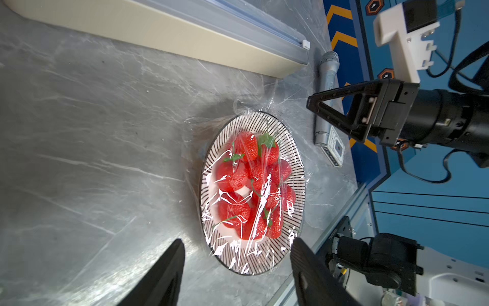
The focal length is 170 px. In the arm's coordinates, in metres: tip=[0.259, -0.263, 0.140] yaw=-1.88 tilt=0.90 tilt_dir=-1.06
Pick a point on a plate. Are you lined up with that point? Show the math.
Plate: at (250, 257)
Spot straight below the gripper: (166, 213)
Offset right in the picture ~ 0.094 m
Offset up in the picture ~ -0.057 m
Picture right, in the arm's axes = (cos(yaw), sin(yaw)) = (cos(-1.88), sin(-1.88)) = (-0.304, -0.953)
Picture up, in the arm's axes = (-sin(yaw), cos(yaw)) = (0.953, -0.304)
Move = offset right * picture right + offset up * picture up = 0.094 * (-0.304, -0.953) + (-0.057) * (0.953, -0.304) = (-0.083, -0.072) m
Target = tip + move = (0.259, -0.263) + (-0.083, -0.072) = (0.176, -0.335) m
Length of the move = sqrt((-0.083)**2 + (-0.072)**2) = 0.110 m
Lined up (within 0.02 m)? 0.110 >= 0.02, so no
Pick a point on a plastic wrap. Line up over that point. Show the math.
Plastic wrap: at (245, 169)
Spot straight below the gripper: (166, 213)
Offset right in the picture ~ 0.080 m
Offset up in the picture ~ 0.045 m
Picture right, in the arm's axes = (cos(yaw), sin(yaw)) = (cos(-1.88), sin(-1.88)) = (-0.304, -0.953)
Picture up, in the arm's axes = (-sin(yaw), cos(yaw)) = (0.953, -0.304)
Move = offset right * picture right + offset up * picture up = 0.080 * (-0.304, -0.953) + 0.045 * (0.953, -0.304) = (0.019, -0.090) m
Target = tip + move = (0.259, -0.263) + (0.019, -0.090) = (0.278, -0.353) m
Length of the move = sqrt(0.019**2 + (-0.090)**2) = 0.092 m
Lined up already (within 0.02 m)? 0.092 >= 0.02, so no
